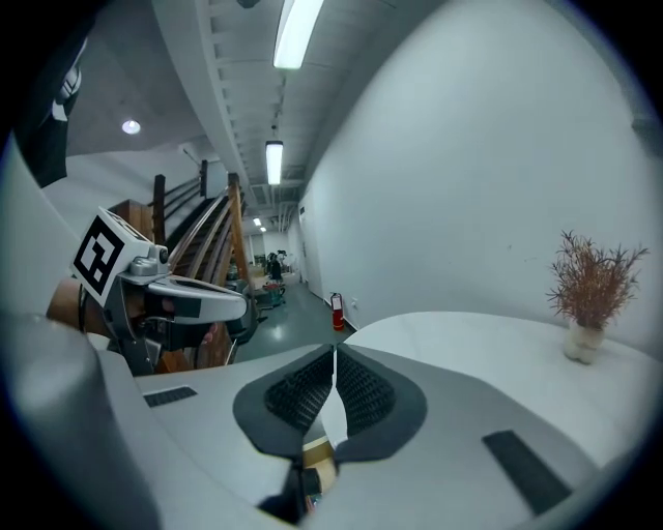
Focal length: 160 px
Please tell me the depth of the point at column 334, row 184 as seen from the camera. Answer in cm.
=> Roughly 156.6 cm from the viewpoint.
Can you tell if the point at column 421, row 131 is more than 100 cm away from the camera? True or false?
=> false
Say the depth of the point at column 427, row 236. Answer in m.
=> Around 0.685 m.
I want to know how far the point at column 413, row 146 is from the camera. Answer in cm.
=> Estimated at 62.1 cm.
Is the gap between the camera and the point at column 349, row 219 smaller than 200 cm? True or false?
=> true
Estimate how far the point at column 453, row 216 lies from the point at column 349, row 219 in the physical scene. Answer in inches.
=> That's roughly 37.5 in.
